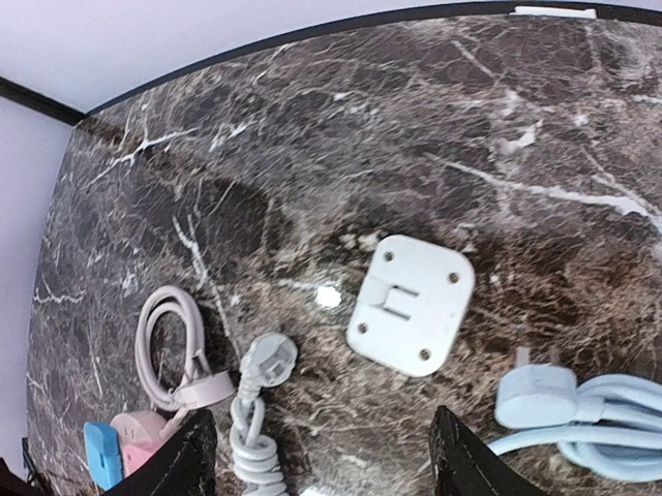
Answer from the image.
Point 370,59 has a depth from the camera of 23.0 cm.
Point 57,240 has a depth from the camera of 48.0 cm.
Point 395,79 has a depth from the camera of 21.7 cm.
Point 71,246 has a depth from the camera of 43.5 cm.
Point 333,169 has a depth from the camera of 22.8 cm.
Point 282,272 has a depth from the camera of 23.2 cm.
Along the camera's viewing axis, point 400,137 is 20.7 cm out.
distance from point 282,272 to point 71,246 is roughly 39.9 cm
